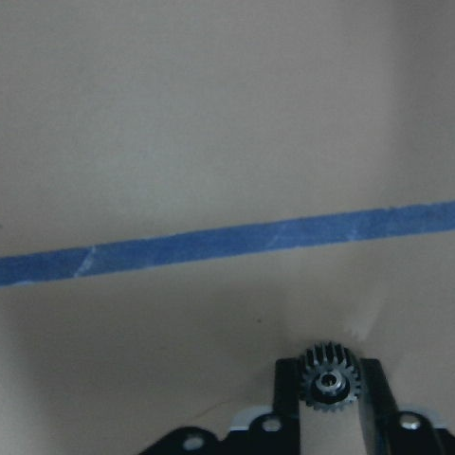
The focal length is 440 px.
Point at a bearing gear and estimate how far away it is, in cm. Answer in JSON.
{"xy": [330, 367], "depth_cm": 14.7}
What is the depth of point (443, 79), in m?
0.133
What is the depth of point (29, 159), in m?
0.135
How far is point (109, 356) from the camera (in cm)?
15.3
